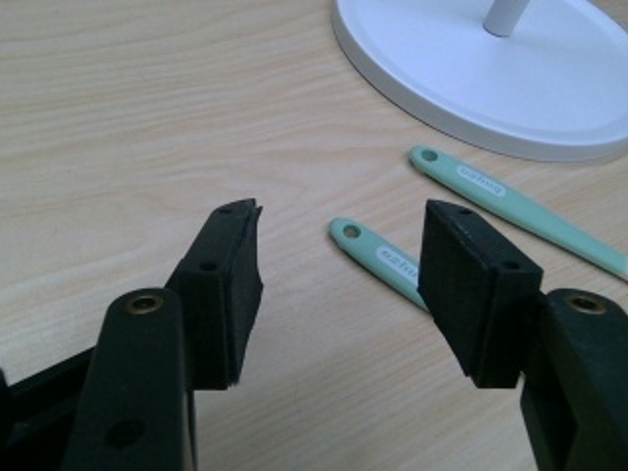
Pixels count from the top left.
point x=134, y=40 distance from viewpoint: 22 centimeters
point x=322, y=195 distance from viewpoint: 19 centimeters
point x=558, y=59 distance from viewpoint: 26 centimeters
point x=203, y=258 distance from viewpoint: 8 centimeters
point x=216, y=409 distance from viewpoint: 13 centimeters
